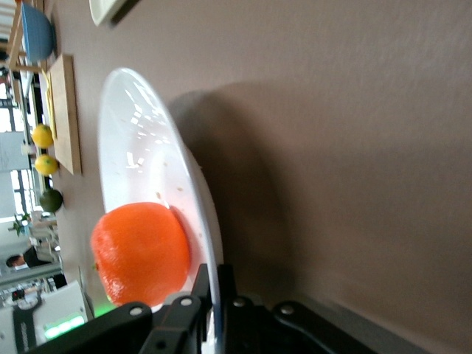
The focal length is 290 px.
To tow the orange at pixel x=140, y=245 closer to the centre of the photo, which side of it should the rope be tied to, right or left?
Right.
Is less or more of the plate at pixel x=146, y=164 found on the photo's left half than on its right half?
More.
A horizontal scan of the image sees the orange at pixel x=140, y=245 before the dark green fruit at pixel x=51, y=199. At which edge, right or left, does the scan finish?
Left.
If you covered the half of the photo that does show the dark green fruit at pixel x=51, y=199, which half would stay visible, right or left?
Right.
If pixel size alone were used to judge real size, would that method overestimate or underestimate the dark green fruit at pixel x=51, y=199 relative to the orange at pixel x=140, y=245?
Underestimate.
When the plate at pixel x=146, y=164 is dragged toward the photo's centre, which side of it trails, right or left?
Left.
